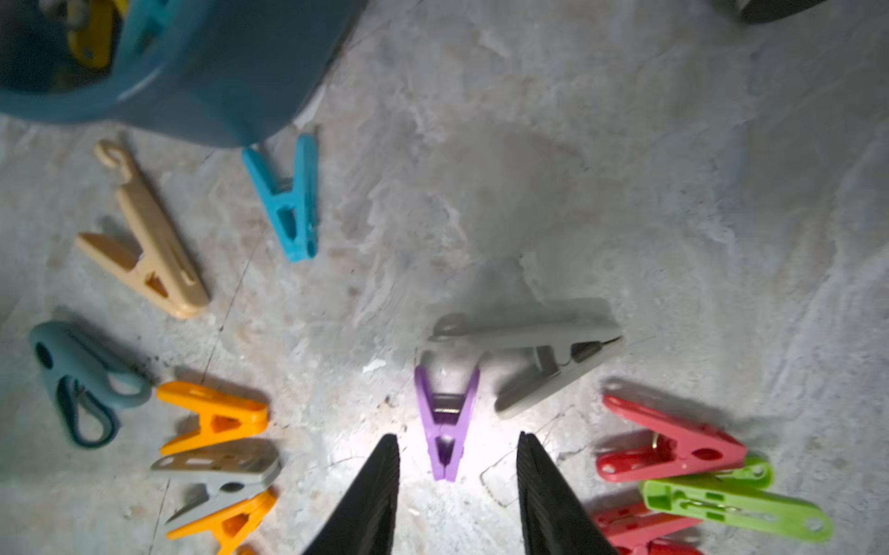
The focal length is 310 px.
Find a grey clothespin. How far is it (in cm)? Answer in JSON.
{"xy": [236, 477], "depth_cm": 13.7}
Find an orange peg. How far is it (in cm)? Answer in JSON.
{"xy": [233, 417], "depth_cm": 13.9}
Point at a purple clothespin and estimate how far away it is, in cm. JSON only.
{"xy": [446, 422], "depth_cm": 13.8}
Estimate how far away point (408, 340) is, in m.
0.14
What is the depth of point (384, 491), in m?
0.08
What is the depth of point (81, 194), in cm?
14.4
